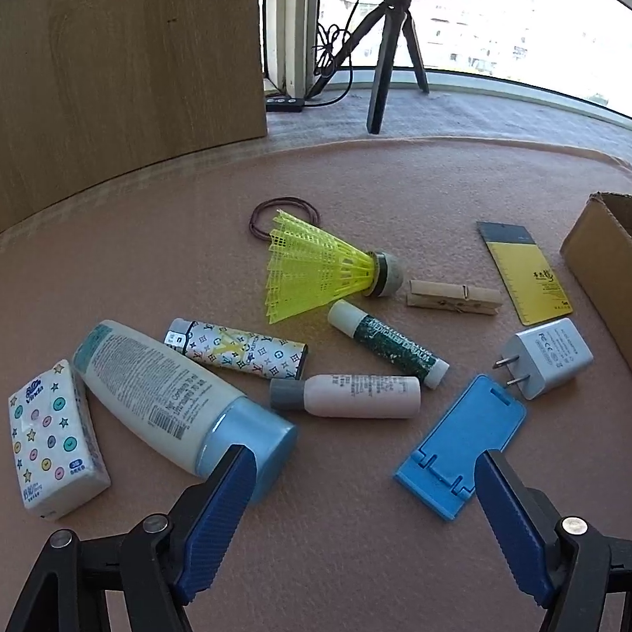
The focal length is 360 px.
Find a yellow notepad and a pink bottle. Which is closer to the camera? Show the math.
Yellow notepad: pixel (530, 274), depth ~ 24.2 cm
Pink bottle: pixel (358, 396), depth ~ 16.5 cm
Comparison: 16.5 < 24.2
Answer: pink bottle
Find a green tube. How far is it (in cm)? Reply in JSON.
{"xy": [390, 344], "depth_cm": 18.6}
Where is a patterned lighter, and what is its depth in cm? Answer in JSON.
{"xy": [238, 350], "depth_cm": 18.0}
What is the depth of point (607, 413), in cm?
19.2
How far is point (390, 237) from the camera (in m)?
0.25
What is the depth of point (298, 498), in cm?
15.7
